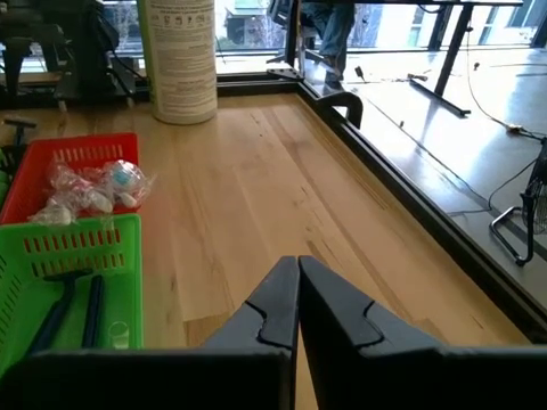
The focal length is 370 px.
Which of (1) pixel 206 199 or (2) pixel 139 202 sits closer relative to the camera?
(2) pixel 139 202

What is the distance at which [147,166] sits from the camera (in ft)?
1.559

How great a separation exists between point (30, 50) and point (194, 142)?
0.738 ft

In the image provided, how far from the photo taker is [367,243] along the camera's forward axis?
0.387m

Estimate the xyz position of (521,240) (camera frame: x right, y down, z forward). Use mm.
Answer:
(1146, 166, 1707)

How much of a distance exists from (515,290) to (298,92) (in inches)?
20.05

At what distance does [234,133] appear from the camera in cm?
56.6

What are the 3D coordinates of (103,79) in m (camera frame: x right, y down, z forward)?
(-0.286, -0.211, 0.610)

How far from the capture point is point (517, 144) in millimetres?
2575

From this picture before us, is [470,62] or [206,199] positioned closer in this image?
[206,199]

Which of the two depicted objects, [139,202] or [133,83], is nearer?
[139,202]

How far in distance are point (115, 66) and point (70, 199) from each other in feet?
1.408

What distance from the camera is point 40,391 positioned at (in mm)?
34

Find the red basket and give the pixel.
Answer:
[83,170]

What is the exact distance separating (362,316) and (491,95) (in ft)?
12.701

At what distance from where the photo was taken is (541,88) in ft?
11.598

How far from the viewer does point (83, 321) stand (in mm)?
286

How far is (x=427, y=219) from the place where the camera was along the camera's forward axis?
1.347 ft
